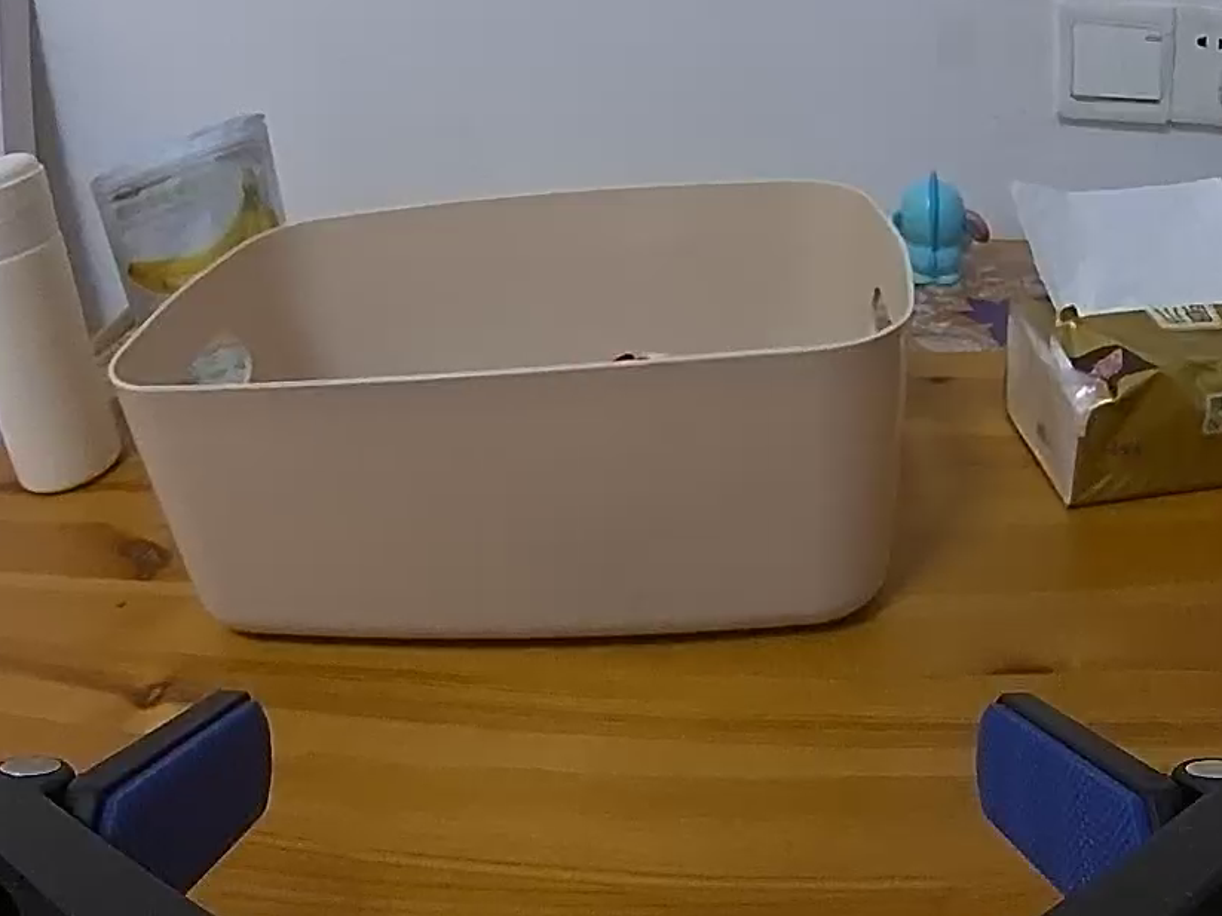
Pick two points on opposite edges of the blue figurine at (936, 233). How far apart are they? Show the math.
Physical span ~ 5.9 cm
Endpoints: (905, 191), (961, 266)
Span in pixels = sqrt((961 - 905)**2 + (266 - 191)**2) = 94 px
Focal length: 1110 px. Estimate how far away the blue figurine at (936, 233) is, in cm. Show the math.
Distance from the camera = focal length * physical span / span in pixels = 1110 * 5.9 / 94 = 69.7 cm
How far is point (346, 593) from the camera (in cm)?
38.3
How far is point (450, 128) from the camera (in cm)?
76.5
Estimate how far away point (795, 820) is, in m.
0.314
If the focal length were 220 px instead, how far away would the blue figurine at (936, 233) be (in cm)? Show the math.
Distance from the camera = focal length * physical span / span in pixels = 220 * 5.9 / 94 = 13.8 cm
